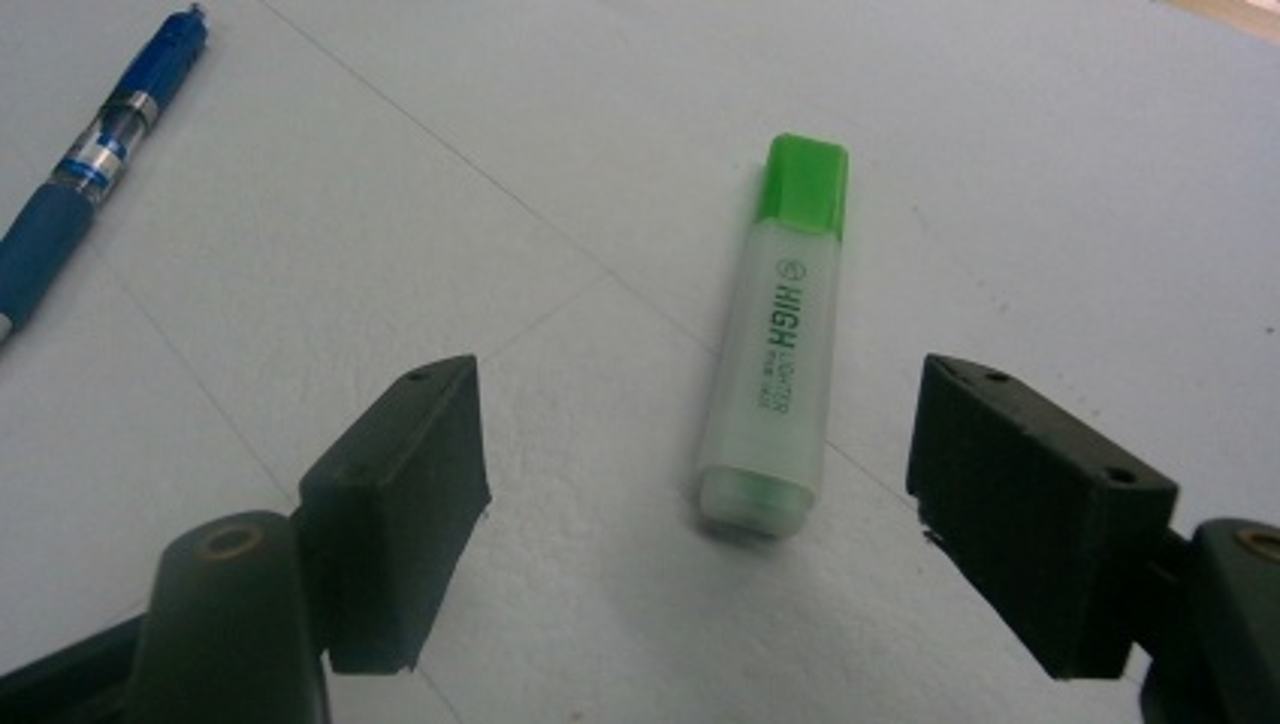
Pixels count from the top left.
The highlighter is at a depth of 14.8 centimetres.
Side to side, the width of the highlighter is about 2.4 centimetres.
